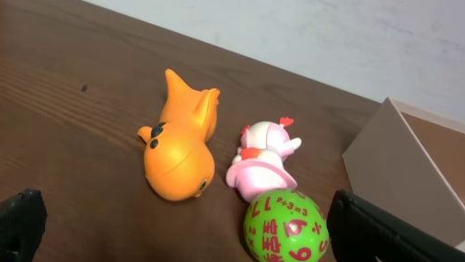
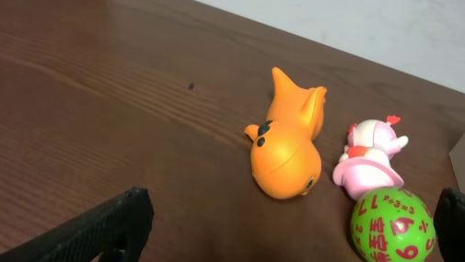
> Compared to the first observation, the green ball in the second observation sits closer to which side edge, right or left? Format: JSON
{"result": "right"}
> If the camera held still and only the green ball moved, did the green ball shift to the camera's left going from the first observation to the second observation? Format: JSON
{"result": "no"}
